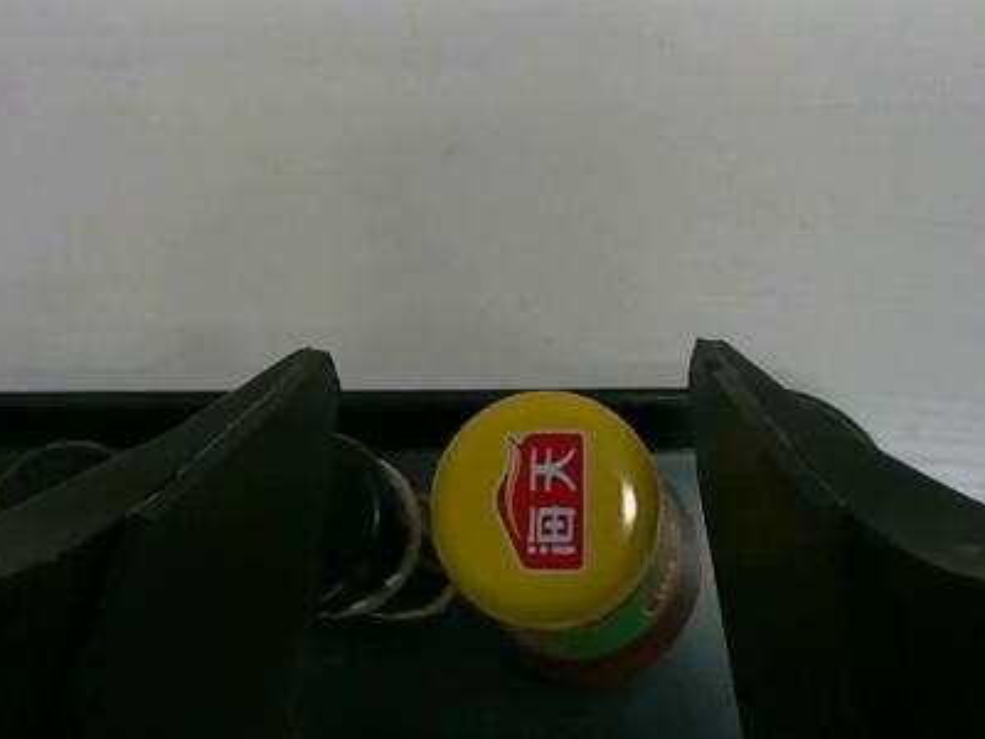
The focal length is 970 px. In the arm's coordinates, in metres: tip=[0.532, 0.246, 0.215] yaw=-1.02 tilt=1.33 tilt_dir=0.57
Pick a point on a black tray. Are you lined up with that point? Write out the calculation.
Black tray: at (422, 725)
Spot straight below the gripper: (590, 552)
Gap right in the picture ≈ -0.054 m
Gap up in the picture ≈ -0.049 m
Picture right, in the arm's axes = (cos(yaw), sin(yaw)) = (cos(-1.02), sin(-1.02)) = (0.523, -0.852)
Picture up, in the arm's axes = (-sin(yaw), cos(yaw)) = (0.852, 0.523)
Move = gap right · picture right + gap up · picture up = -0.054 · (0.523, -0.852) + (-0.049) · (0.852, 0.523) = (-0.070, 0.020) m
Target = tip + move = (0.532, 0.246) + (-0.070, 0.020) = (0.462, 0.266) m
Length of the move = √((-0.070)² + 0.020²) = 0.073 m
Lined up (within 0.02 m)? 0.073 ≥ 0.02, so no
